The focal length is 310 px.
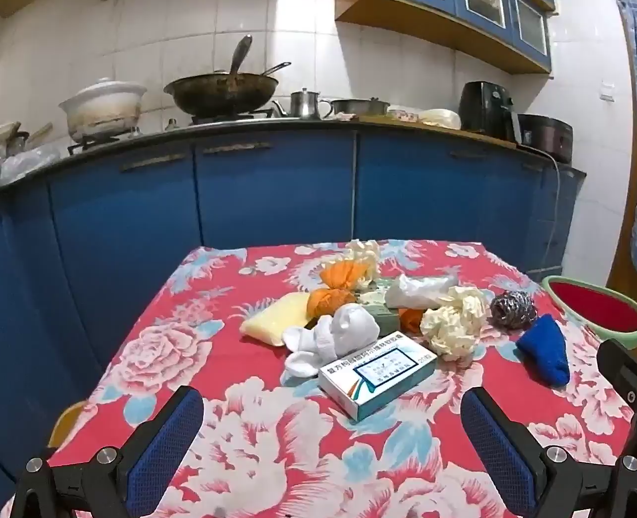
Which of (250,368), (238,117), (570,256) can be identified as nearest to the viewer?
(250,368)

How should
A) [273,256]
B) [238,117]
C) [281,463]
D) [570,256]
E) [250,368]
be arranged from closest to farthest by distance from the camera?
1. [281,463]
2. [250,368]
3. [273,256]
4. [238,117]
5. [570,256]

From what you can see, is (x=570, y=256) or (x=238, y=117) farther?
(x=570, y=256)

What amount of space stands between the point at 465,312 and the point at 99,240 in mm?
745

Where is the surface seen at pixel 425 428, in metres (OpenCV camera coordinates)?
(0.077, 0.120, 0.186)

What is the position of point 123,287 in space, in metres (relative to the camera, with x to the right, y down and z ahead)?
(-0.485, 0.053, 0.649)

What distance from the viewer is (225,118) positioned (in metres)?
0.804

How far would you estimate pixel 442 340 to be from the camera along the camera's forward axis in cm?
24.8

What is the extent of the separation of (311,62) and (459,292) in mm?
1156

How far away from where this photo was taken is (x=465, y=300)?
250 millimetres

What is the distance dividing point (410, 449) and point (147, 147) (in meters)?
0.708

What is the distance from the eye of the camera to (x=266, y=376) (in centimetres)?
24.9

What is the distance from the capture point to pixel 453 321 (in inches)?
9.67

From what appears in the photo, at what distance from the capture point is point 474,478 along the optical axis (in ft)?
0.457

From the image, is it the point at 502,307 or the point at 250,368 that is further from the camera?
the point at 502,307

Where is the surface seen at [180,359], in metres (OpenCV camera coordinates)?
(-0.137, 0.094, 0.269)

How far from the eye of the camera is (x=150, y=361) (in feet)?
0.867

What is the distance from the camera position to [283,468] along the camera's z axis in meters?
0.162

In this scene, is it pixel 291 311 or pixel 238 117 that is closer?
pixel 291 311

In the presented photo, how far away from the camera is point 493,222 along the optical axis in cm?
94.8

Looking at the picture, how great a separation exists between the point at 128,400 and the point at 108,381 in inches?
1.67

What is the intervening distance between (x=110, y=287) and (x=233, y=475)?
2.212 feet

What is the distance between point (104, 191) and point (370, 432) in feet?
2.328
